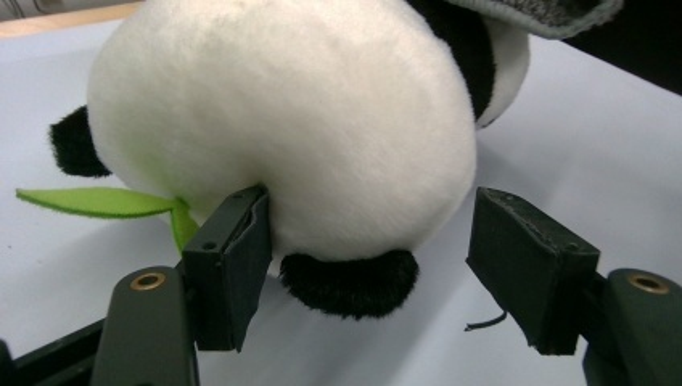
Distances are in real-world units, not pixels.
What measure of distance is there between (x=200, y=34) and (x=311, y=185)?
5.5 centimetres

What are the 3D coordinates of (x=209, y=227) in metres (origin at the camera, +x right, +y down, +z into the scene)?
(-0.030, 0.008, 0.080)

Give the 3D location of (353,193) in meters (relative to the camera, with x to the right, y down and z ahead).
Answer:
(0.004, 0.000, 0.109)

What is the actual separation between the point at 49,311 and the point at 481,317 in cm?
18.6

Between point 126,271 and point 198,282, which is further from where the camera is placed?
point 126,271

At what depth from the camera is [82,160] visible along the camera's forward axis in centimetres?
14.2

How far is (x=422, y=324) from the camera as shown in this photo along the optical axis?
161 millimetres

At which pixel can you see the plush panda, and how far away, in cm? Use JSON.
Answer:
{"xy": [282, 121], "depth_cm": 10.3}

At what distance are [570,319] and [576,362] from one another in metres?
0.131

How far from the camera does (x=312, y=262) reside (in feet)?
0.395

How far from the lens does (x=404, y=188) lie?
11.0 cm

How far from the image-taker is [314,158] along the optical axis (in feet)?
0.347

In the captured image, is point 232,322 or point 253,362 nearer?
point 232,322

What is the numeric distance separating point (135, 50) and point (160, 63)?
0.011 m

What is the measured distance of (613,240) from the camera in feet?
0.729

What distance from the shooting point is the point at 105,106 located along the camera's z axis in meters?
0.117

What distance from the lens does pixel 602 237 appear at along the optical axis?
22.2 centimetres

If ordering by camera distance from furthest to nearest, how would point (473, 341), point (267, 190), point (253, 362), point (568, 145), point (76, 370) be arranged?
1. point (568, 145)
2. point (473, 341)
3. point (253, 362)
4. point (267, 190)
5. point (76, 370)
